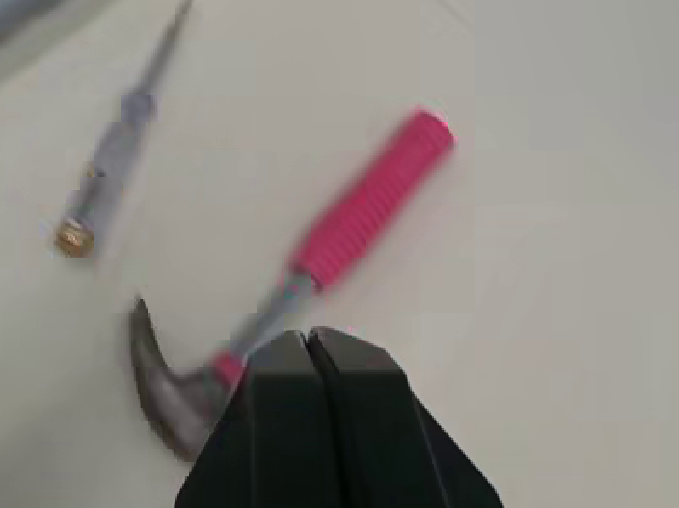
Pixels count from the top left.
Which is farther out, the spot at pixel (434, 449) or the spot at pixel (220, 335)?
the spot at pixel (220, 335)
Is the spot at pixel (291, 291) at a shallower depth than the spot at pixel (383, 406)?
no
If you measured from the camera, how much farther would the spot at pixel (303, 177) be than the spot at pixel (169, 400)? Round it.
~7cm
What is the depth value of the spot at pixel (28, 136)? Round it.
~22cm
Please compute the straight-line distance between the spot at pixel (383, 406) and the spot at pixel (303, 177). Round it.
~20cm
